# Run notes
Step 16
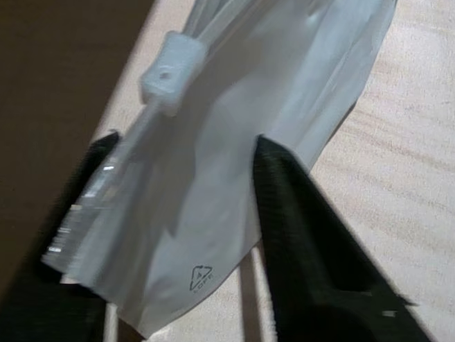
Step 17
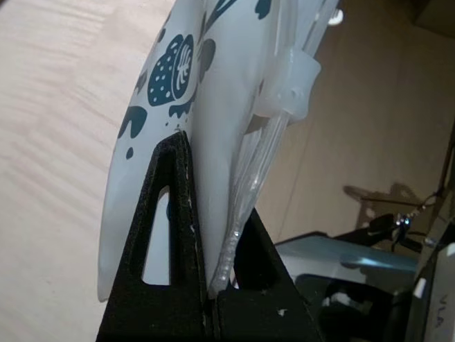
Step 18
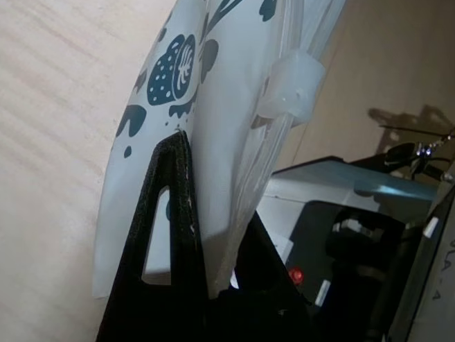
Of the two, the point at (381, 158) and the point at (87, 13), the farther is the point at (381, 158).
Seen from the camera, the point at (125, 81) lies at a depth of twenty-five centimetres.
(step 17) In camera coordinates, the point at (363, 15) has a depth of one hundred fifty-three centimetres.
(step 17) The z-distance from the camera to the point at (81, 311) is twenty-four centimetres.
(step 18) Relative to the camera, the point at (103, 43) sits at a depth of twenty-five centimetres.
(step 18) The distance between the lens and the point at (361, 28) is one hundred twenty centimetres.
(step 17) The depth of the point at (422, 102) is one hundred forty-two centimetres.
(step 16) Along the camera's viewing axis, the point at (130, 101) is nineteen centimetres out.
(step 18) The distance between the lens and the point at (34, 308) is twenty-one centimetres.
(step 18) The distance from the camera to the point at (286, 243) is seventy-six centimetres.
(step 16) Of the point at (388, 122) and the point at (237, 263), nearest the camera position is the point at (237, 263).
